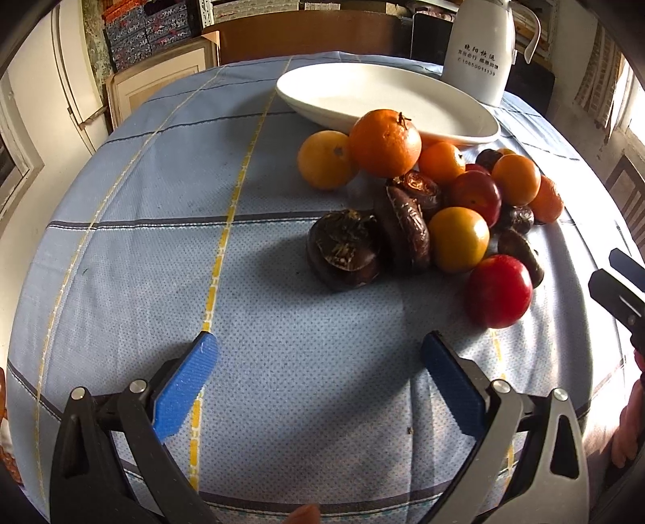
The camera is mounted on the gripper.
**Does the spot at (282, 458) fall at a range of less than 20 centimetres from the camera?**
Yes

**What's the distance to the spot at (251, 303) from the camera position in cm? Just the number.**
12.4

**Going by depth from the camera, is the spot at (194, 134) the nearer one relative to the spot at (193, 364)?**
No

**As seen in the photo, which lies farther from the camera: the spot at (399, 269) or the spot at (239, 89)?**
spot at (239, 89)

**distance from camera to the spot at (232, 306) in cm? Just the number.**
12.3

**How far is the spot at (399, 269) from the spot at (194, 134) in cm? Just the number.**
25.9

